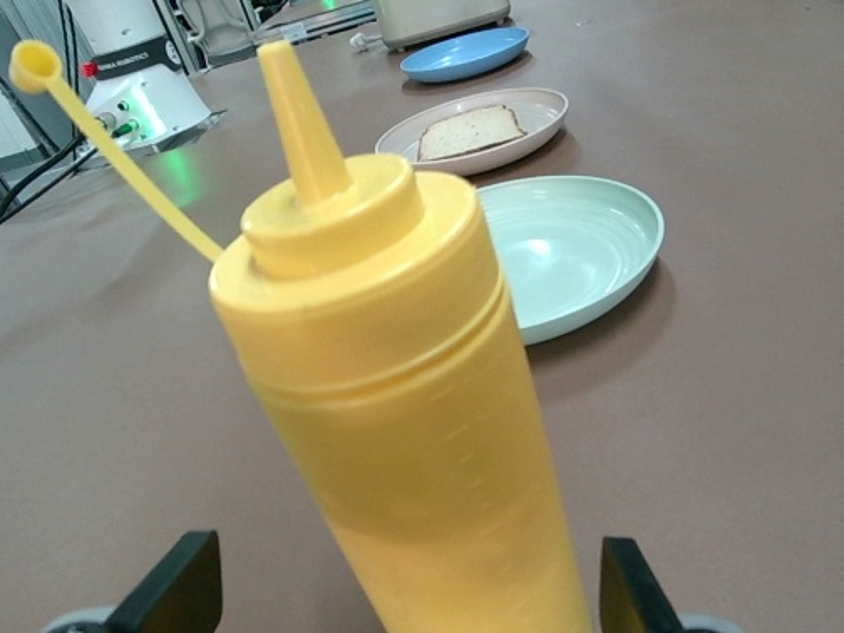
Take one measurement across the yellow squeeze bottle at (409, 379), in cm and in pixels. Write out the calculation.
True size ≈ 5.7 cm
Opposite edges: (289, 451), (514, 318)
Size in pixels = √((514 - 289)² + (451 - 318)²) = 261 px
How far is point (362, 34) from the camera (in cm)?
141.8
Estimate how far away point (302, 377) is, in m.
0.123
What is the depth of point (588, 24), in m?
1.005
